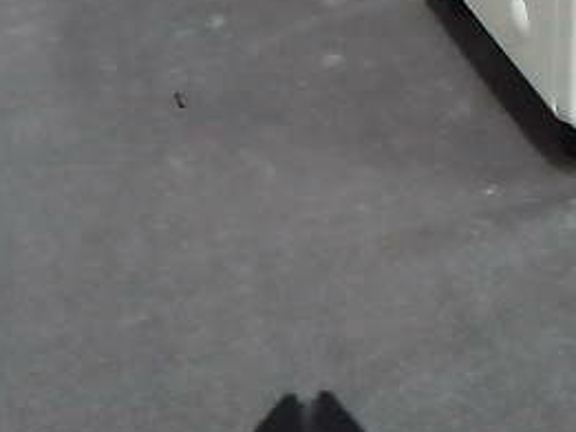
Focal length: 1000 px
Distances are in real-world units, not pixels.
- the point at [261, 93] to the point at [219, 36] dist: 0.073 meters
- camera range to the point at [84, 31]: 0.548 meters
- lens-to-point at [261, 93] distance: 0.467 meters
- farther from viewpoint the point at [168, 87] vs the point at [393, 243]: The point at [168, 87]
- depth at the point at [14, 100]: 0.494 meters
